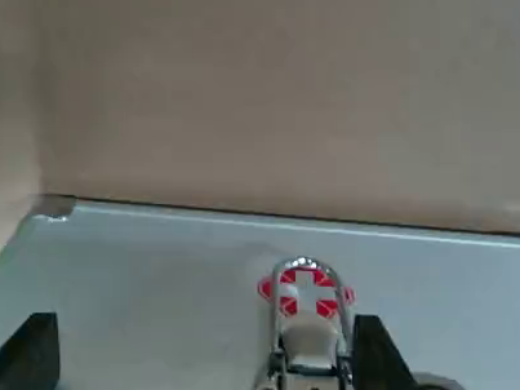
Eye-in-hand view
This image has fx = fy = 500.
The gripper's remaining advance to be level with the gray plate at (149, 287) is 1.2 in.
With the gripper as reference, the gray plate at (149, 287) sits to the left.
